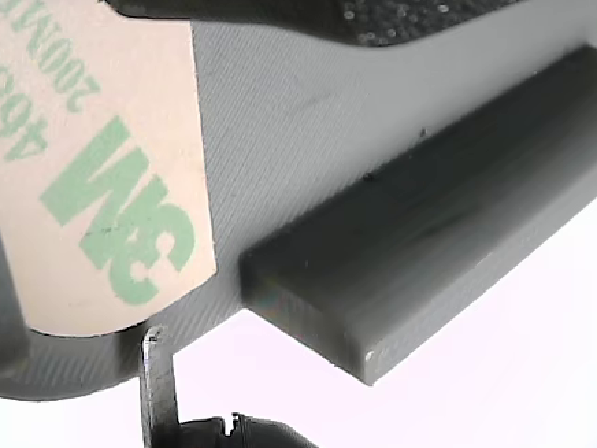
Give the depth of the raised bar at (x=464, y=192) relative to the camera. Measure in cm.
13.0
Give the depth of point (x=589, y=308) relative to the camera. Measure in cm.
39.2
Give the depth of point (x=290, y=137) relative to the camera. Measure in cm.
11.7
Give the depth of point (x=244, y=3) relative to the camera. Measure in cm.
6.6
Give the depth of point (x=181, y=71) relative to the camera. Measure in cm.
9.8
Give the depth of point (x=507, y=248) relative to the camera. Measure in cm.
12.6
